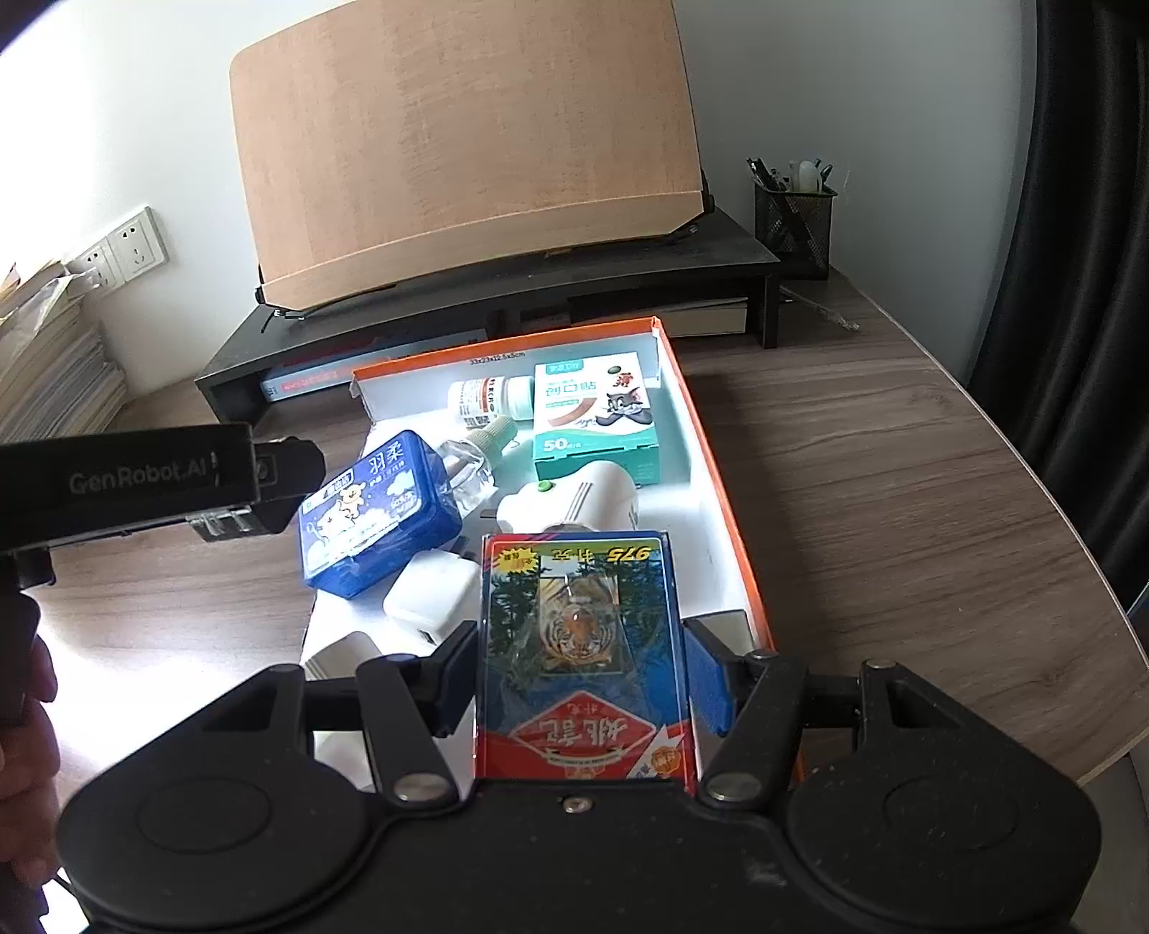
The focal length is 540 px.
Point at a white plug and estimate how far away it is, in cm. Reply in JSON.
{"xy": [426, 600], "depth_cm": 23.8}
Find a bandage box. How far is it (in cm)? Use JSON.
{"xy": [595, 424], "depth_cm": 30.3}
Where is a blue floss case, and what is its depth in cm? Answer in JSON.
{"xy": [378, 514], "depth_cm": 25.6}
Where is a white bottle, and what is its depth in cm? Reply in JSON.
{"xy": [488, 399], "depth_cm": 34.5}
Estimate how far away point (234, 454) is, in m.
0.10
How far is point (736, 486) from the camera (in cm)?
30.4
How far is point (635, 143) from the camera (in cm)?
35.2
